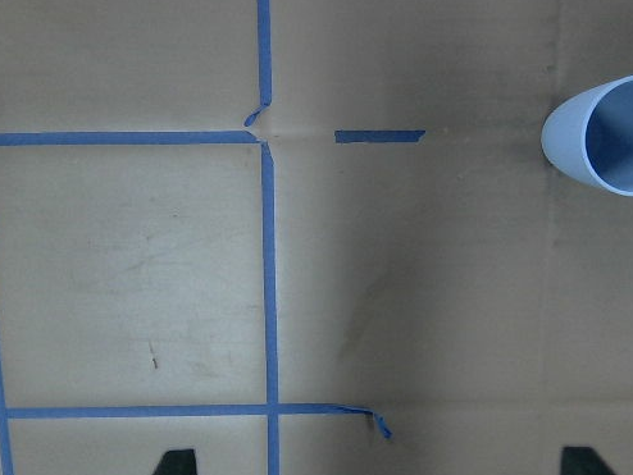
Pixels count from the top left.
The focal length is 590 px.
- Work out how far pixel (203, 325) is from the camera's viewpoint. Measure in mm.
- Roughly 520mm.
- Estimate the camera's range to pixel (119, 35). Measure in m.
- Roughly 0.478m.
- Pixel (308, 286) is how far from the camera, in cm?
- Roughly 51.2cm.
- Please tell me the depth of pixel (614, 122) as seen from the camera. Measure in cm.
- Roughly 46.6cm.
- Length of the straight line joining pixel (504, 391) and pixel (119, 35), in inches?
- Roughly 17.5in.
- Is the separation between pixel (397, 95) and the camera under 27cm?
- No.
